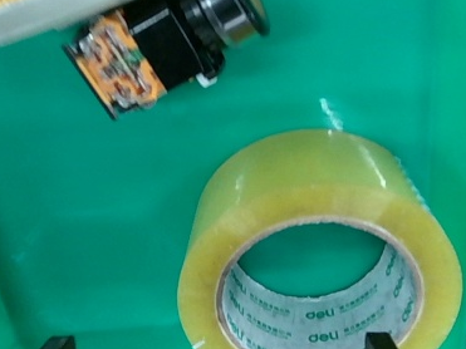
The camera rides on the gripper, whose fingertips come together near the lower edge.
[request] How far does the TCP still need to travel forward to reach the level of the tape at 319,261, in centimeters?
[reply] About 7.6 centimeters, forward only.
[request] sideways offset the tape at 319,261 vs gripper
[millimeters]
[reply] 43 millimeters to the right, approximately.
